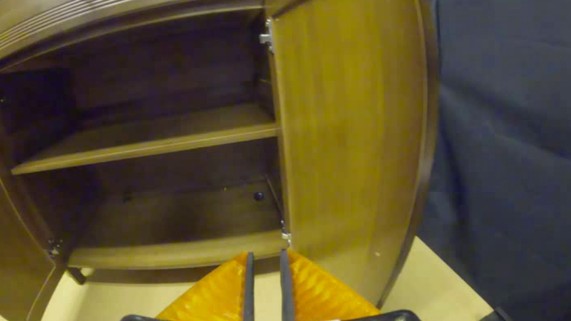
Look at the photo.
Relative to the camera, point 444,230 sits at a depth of 988 millimeters.
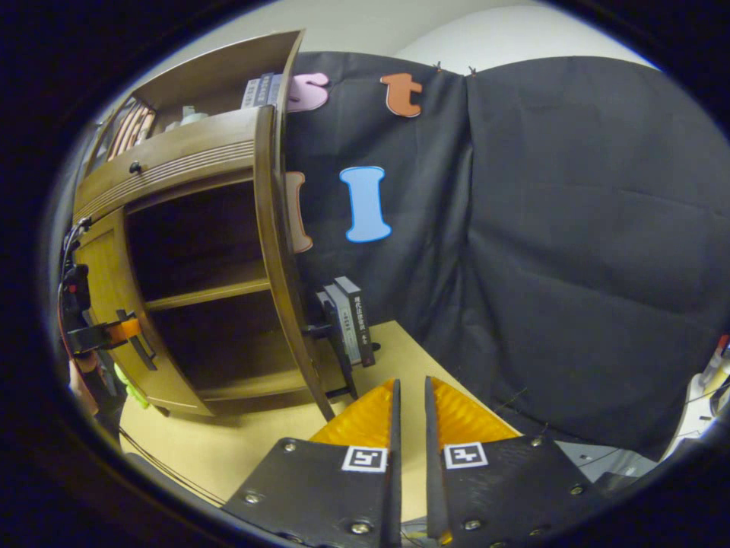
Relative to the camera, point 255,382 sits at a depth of 528 millimeters.
